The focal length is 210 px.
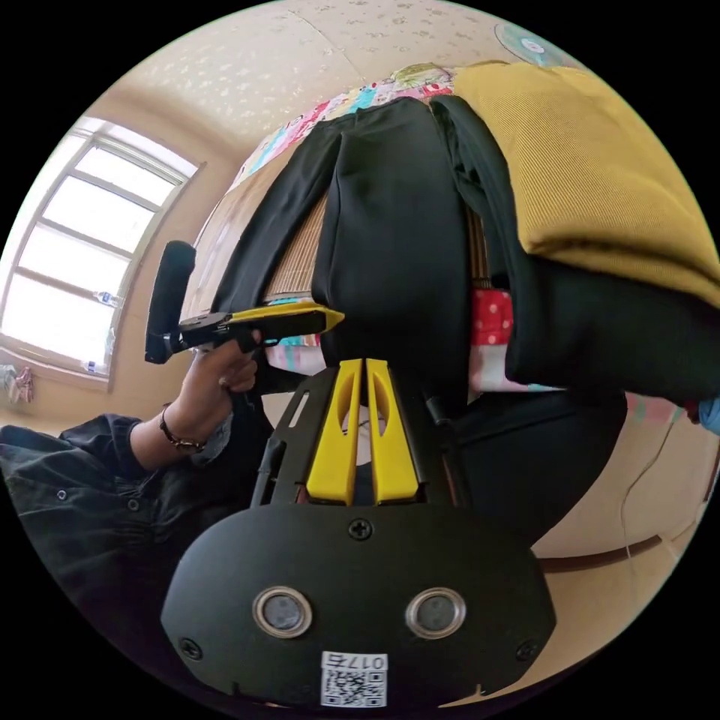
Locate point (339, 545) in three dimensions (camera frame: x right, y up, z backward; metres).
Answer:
(-0.005, -0.044, -0.040)

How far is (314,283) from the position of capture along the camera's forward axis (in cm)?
34.4

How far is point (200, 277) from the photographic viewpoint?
735 mm

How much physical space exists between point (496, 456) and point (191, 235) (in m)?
2.360

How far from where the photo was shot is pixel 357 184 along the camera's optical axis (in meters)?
0.347

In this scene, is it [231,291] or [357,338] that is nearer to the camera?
[357,338]

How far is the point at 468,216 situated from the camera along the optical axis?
23.3 cm

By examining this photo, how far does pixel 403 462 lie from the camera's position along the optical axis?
6.7cm

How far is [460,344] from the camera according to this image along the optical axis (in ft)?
0.788

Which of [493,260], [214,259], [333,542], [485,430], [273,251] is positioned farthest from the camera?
[214,259]

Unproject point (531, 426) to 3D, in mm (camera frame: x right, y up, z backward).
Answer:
(196, -67, -184)

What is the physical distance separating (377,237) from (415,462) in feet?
1.109

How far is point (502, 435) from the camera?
0.205 m

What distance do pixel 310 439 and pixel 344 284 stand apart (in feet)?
0.941

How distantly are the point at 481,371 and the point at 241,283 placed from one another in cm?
54.5

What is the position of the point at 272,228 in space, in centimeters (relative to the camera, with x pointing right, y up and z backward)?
(-22.6, 36.3, -44.9)

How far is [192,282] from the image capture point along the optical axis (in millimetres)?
803

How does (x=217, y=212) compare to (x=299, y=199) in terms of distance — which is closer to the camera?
(x=299, y=199)

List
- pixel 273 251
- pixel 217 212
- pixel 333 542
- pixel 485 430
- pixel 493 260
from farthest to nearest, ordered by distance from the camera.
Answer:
pixel 217 212
pixel 273 251
pixel 485 430
pixel 493 260
pixel 333 542

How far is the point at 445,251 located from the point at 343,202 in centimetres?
26.6

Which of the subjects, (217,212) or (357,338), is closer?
(357,338)

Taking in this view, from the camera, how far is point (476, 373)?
23.9 centimetres

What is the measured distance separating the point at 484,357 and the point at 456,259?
129 mm
